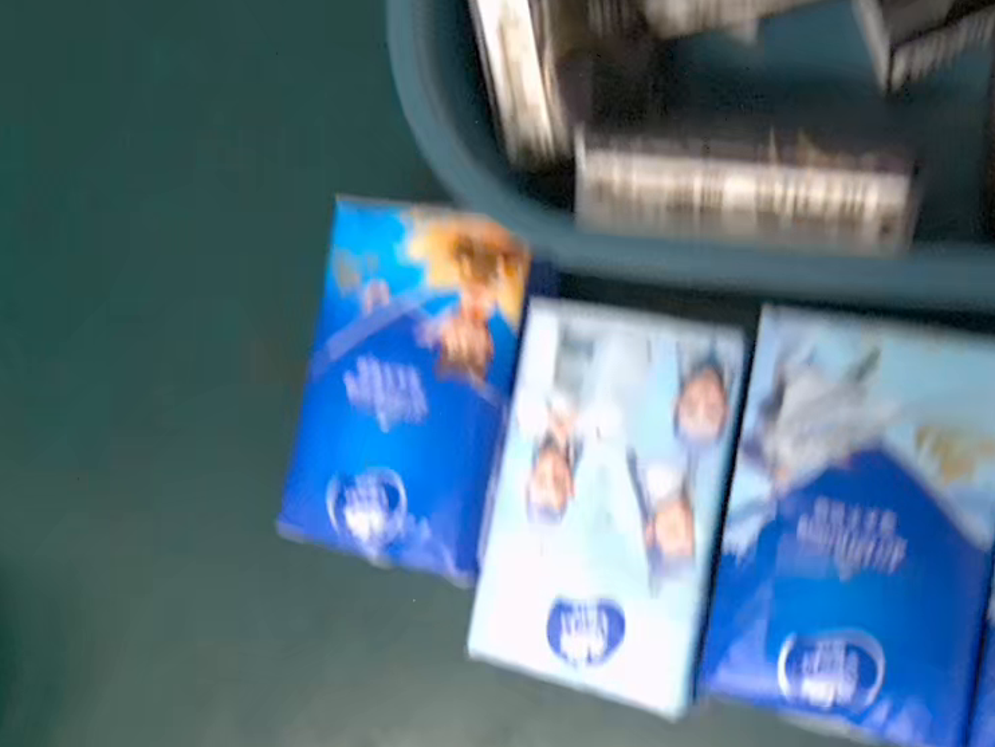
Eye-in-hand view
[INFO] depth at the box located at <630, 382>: 186 mm
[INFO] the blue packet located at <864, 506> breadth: 48 mm
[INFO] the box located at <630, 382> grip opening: 47 mm
